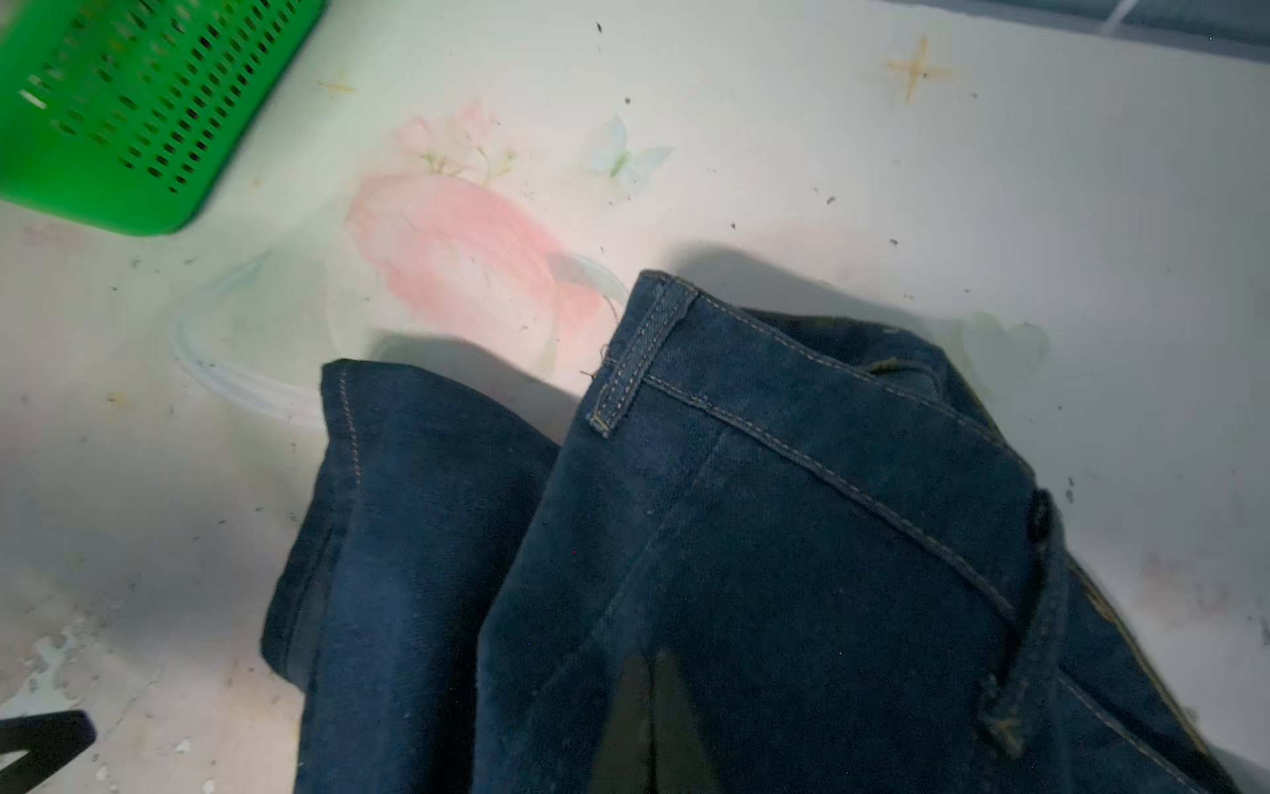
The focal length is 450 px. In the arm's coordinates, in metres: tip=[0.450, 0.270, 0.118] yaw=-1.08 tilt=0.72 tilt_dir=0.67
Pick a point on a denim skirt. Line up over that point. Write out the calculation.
Denim skirt: at (756, 550)
Spot straight below the gripper: (679, 595)
Error right in the image ~ 0.028 m
Error up in the image ~ 0.020 m
Image right, in the arm's axes = (cos(yaw), sin(yaw)) = (cos(-1.08), sin(-1.08)) = (0.471, -0.882)
Image up, in the arm's axes = (-sin(yaw), cos(yaw)) = (0.882, 0.471)
Move = error right * image right + error up * image up = 0.028 * (0.471, -0.882) + 0.020 * (0.882, 0.471) = (0.031, -0.015) m
New position = tip + move = (0.450, 0.270) + (0.031, -0.015) = (0.481, 0.255) m
Length of the move = sqrt(0.031**2 + (-0.015)**2) = 0.034 m
Lined up before moving (within 0.02 m)? 0.034 >= 0.02, so no
